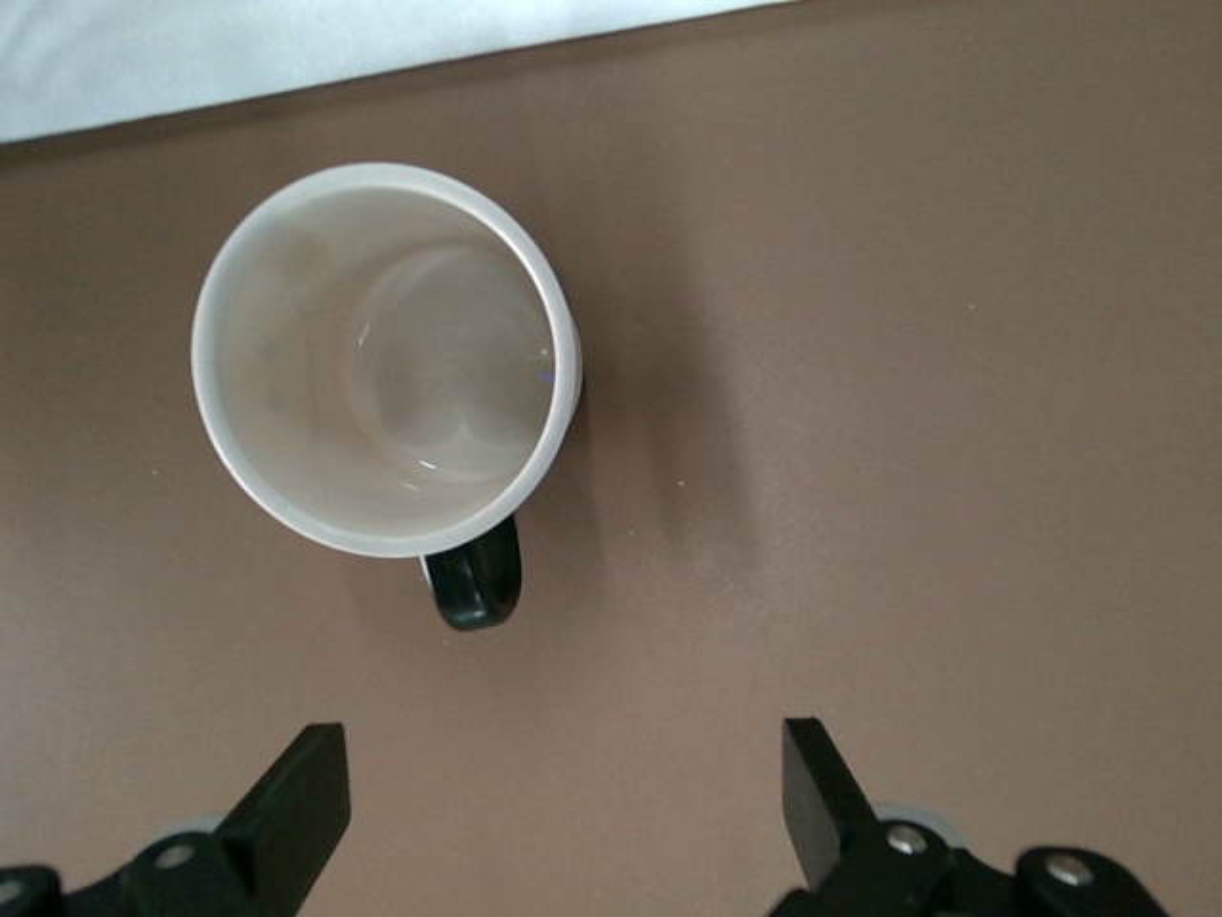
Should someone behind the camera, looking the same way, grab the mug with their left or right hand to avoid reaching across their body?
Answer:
left
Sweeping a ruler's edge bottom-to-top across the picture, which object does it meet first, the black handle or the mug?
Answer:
the black handle
